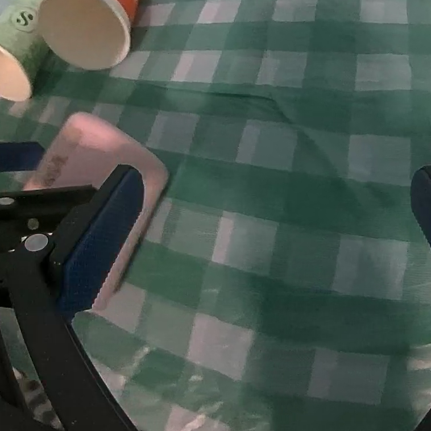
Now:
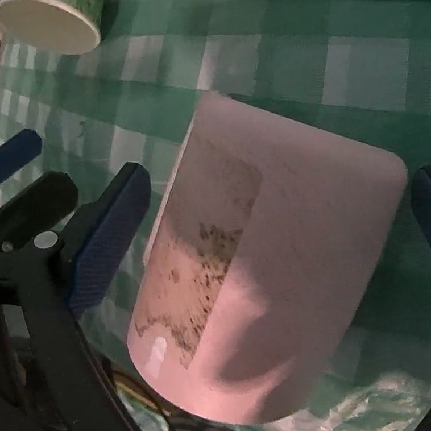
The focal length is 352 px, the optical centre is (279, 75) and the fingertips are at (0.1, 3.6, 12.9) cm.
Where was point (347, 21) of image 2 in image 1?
[171, 103]
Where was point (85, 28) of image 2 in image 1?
[24, 82]
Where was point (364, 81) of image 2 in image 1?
[169, 136]
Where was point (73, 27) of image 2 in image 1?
[16, 79]
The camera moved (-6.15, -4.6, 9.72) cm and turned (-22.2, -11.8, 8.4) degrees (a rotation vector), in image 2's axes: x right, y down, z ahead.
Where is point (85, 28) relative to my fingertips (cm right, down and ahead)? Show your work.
Same point in image 1: (24, 82)
Lens distortion: too large to triangulate
Depth by eye ≈ 24.5 cm
Right of the camera ≈ -15.2 cm
Down from the camera ≈ -3.8 cm
Offset = (right, down, depth) − fingertips = (-15.2, -3.8, 24.5) − (0.1, 3.6, 12.9) = (-15.3, -7.4, 11.6) cm
Would the fingertips close on that exact spot? no
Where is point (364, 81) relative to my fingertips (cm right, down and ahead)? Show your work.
Same point in image 1: (169, 136)
Lens distortion: small
Corrected for the turn = (169, 136) rotated by (22.2, 11.8, -8.4) degrees = (245, 8)
Disparity in x = 245 − 364 = -119 px
Pixels from centre = 245 − 279 = -34 px
Depth = (focal length × move right − pixels from centre × move ahead) / disparity = (352 × (-6.15) − (-34) × 9.72) / (-119) = (-2164.8 − (-330.48)) / (-119) = -1834.32 / (-119) = 15.4 cm
Right of the camera = (x − centre x) × depth / focal length = (364 − 279) × 15.4 / 352 = 3.7 cm
Down from the camera = (y − centre y) × depth / focal length = (81 − 75) × 15.4 / 352 = 0.3 cm
Offset = (right, down, depth) − fingertips = (3.7, 0.3, 15.4) − (0.1, 3.6, 12.9) = (3.6, -3.3, 2.5) cm
Would the fingertips close on that exact spot? no
